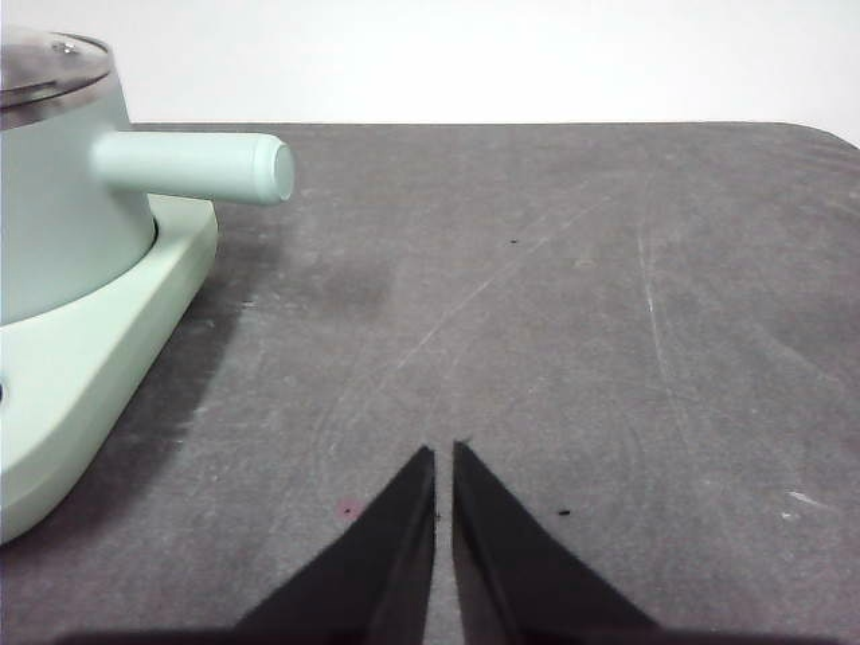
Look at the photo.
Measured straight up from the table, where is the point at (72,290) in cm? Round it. 6
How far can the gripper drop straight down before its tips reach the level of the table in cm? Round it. 11
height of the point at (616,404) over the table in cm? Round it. 0
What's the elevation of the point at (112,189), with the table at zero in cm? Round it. 10
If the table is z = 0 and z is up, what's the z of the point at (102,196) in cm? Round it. 10
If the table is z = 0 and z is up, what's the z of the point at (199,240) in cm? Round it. 5
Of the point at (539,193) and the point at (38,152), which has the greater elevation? point at (38,152)
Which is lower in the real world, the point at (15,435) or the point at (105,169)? point at (15,435)
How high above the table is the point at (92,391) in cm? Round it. 5
